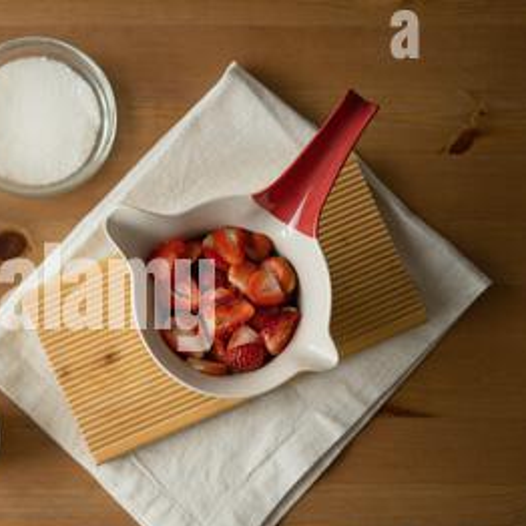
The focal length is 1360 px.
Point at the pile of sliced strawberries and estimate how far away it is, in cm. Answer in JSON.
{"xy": [233, 300], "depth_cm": 98.3}
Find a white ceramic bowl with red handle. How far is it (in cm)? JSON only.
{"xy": [278, 225], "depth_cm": 99.2}
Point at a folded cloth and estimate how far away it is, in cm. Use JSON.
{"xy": [257, 434], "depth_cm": 104.8}
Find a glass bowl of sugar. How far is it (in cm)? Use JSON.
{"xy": [35, 117], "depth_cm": 105.9}
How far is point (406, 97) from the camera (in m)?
1.069
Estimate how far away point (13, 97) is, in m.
1.061
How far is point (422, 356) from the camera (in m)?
1.051
